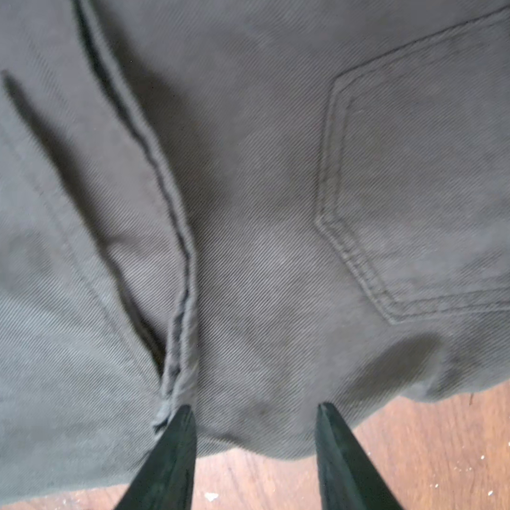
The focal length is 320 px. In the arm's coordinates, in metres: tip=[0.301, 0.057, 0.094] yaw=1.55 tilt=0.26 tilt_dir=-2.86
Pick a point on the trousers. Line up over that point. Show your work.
Trousers: at (411, 161)
Where the gripper would land: (277, 320)
Error right in the image: about 0.058 m
Error up in the image: about 0.074 m
Image right, in the arm's axes = (cos(yaw), sin(yaw)) = (cos(1.55), sin(1.55)) = (0.021, 1.000)
Image up, in the arm's axes = (-sin(yaw), cos(yaw)) = (-1.000, 0.021)
Move = error right * image right + error up * image up = 0.058 * (0.021, 1.000) + 0.074 * (-1.000, 0.021) = (-0.073, 0.060) m
Goal = tip + move = (0.301, 0.057) + (-0.073, 0.060) = (0.228, 0.117) m
Length of the move = sqrt((-0.073)^2 + 0.060^2) = 0.094 m
Lined up already (within 0.02 m)? 0.094 >= 0.02, so no
